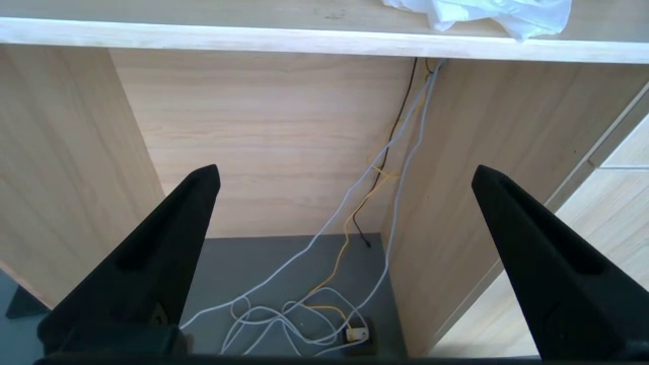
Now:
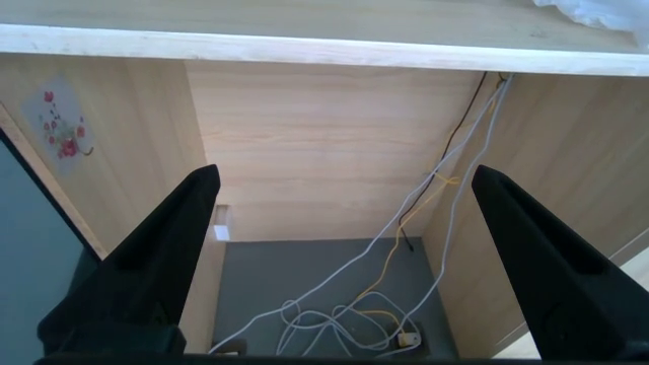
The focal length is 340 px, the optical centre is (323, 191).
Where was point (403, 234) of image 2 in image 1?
[358, 230]
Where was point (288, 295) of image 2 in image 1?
[240, 290]
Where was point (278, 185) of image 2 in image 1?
[225, 180]
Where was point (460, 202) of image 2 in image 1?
[403, 196]
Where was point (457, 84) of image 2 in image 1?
[390, 78]
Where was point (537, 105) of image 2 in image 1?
[458, 97]
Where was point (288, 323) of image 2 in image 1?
[236, 319]
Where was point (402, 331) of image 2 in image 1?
[348, 325]
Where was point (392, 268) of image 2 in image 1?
[348, 264]
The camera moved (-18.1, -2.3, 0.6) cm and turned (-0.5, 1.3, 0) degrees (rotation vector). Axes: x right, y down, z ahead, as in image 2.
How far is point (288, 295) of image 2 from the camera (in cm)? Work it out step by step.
Same point in image 1: (240, 290)
Lens distortion: small
Without the rotation = (240, 290) rotated by (0.5, -1.3, 0) degrees = (232, 287)
Disparity in x = 232 - 288 = -56 px
Pixels from centre = 232 - 323 = -91 px
Depth = (focal length * move right - pixels from centre * move ahead) / disparity = (340 * (-18.1) - (-91) * 0.6) / (-56) = (-6154 - (-54.6)) / (-56) = -6099.4 / (-56) = 108.9 cm
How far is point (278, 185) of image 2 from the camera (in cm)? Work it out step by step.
Same point in image 1: (225, 180)
Lens distortion: small
Without the rotation = (225, 180) rotated by (0.5, -1.3, 0) degrees = (217, 177)
Disparity in x = 217 - 278 = -61 px
Pixels from centre = 217 - 323 = -106 px
Depth = (focal length * move right - pixels from centre * move ahead) / disparity = (340 * (-18.1) - (-106) * 0.6) / (-61) = (-6154 - (-63.6)) / (-61) = -6090.4 / (-61) = 99.8 cm
